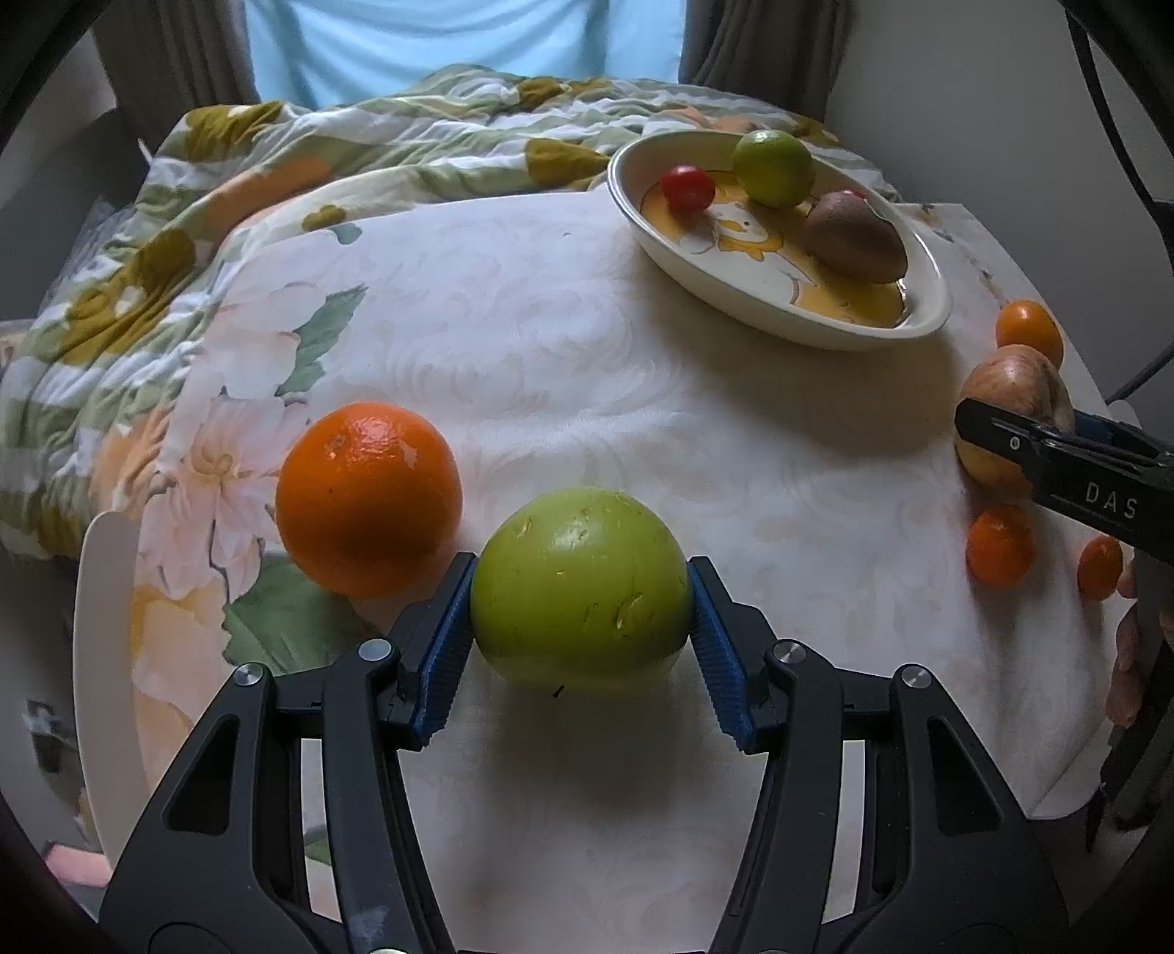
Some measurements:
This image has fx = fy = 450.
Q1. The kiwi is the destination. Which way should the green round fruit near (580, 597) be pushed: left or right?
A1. right

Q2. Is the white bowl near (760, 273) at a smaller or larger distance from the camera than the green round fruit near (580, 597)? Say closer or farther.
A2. farther

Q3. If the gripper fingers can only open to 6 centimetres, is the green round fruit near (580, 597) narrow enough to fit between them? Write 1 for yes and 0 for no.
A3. 1

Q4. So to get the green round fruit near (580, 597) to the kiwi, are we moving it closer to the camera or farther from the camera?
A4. farther

